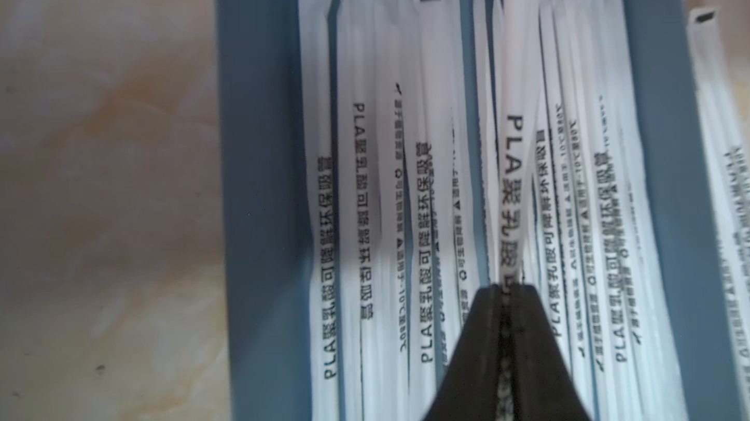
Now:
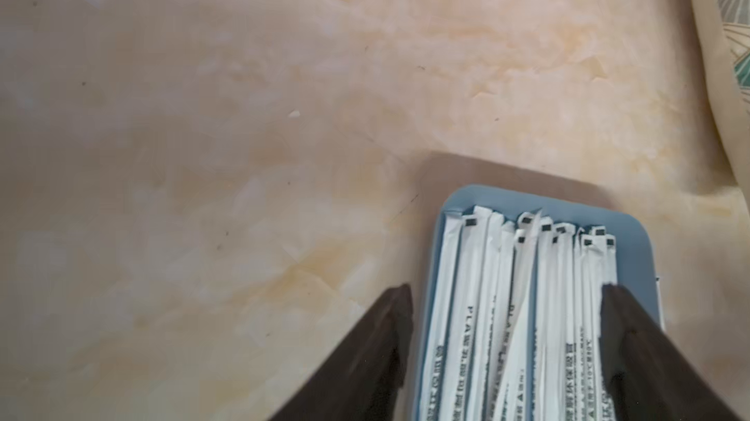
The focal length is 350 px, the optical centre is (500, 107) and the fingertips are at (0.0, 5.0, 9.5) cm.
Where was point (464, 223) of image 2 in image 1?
out of view
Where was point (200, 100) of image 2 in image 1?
out of view
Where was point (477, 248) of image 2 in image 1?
[359, 25]
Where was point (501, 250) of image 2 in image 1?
[400, 20]
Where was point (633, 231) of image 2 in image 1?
out of view
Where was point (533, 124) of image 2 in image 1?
out of view
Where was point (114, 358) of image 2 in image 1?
out of view
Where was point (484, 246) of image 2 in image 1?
[371, 20]
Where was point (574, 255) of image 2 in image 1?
[538, 6]
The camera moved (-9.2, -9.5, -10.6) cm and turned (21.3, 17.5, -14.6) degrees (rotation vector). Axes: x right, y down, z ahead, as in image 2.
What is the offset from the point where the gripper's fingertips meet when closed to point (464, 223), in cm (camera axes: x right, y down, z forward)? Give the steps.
Match in image 1: out of view, so can't triangulate
Depth by eye ≈ 25.1 cm
Right of the camera ≈ -2.6 cm
Down from the camera ≈ 7.8 cm
Offset = (right, down, depth) − fingertips = (-2.6, 7.8, 25.1) − (0.0, 5.0, 9.5) = (-2.6, 2.8, 15.6) cm
Would the fingertips close on that exact spot? no
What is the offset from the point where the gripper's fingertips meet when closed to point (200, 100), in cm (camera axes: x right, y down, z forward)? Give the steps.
Match in image 1: out of view, so can't triangulate
Depth by eye ≈ 21.1 cm
Right of the camera = (x − centre x) × depth ÷ focal length = (200 − 500) × 21.1 ÷ 350 = -18.1 cm
Down from the camera = (y − centre y) × depth ÷ focal length = (100 − 107) × 21.1 ÷ 350 = -0.4 cm
Offset = (right, down, depth) − fingertips = (-18.1, -0.4, 21.1) − (0.0, 5.0, 9.5) = (-18.1, -5.4, 11.6) cm
Would the fingertips close on that exact spot? no
